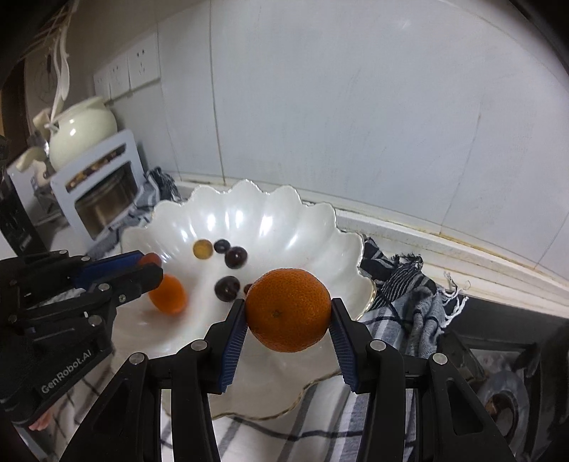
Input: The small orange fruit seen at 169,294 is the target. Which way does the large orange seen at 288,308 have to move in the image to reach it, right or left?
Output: Left
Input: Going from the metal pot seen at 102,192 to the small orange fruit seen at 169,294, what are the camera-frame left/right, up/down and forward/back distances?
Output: 207 mm to the right, 145 mm down, 79 mm back
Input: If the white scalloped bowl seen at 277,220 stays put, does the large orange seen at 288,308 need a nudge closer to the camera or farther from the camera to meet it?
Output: Farther
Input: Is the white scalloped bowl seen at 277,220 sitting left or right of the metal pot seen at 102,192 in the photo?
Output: Right
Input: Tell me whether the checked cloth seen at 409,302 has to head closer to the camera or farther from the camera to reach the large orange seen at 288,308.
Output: Closer
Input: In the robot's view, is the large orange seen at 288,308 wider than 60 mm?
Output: No
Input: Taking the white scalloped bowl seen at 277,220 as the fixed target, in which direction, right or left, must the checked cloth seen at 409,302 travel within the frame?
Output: Left
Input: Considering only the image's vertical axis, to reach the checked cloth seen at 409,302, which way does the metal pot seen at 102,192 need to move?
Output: Down
